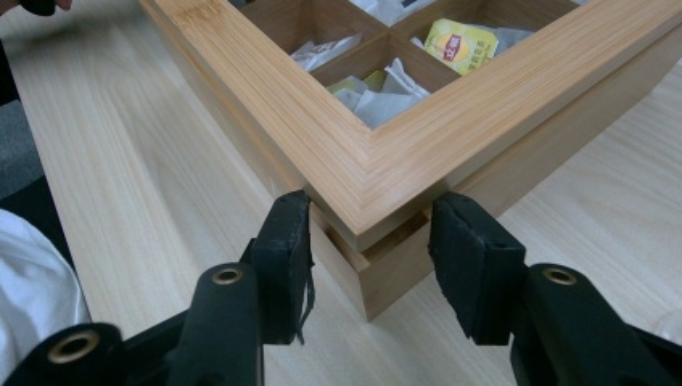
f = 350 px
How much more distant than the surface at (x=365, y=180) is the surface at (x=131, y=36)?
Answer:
22.8 cm.
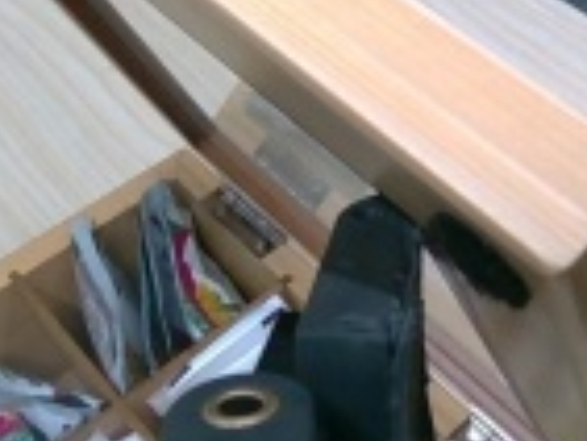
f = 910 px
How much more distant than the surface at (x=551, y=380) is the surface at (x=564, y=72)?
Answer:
38.1 cm.
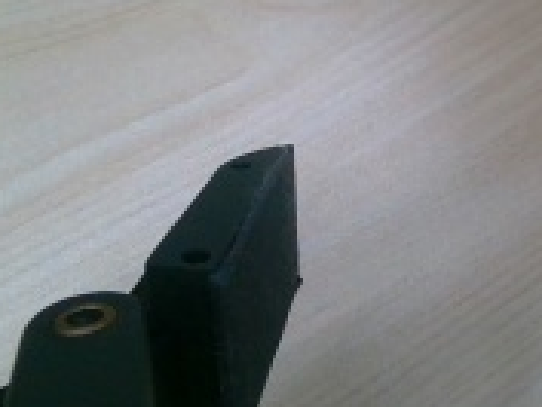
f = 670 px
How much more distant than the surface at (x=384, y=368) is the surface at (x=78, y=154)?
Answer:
2.5 cm.
